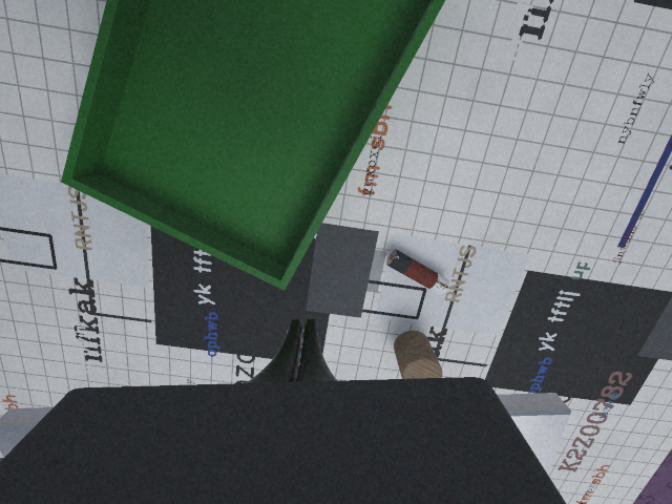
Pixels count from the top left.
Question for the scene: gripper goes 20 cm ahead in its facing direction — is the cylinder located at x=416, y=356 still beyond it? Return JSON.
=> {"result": false}
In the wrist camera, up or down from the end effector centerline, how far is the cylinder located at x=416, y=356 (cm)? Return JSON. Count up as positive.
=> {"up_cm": -9.3}
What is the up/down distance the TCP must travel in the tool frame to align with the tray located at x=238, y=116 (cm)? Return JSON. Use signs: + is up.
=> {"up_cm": 7.7}
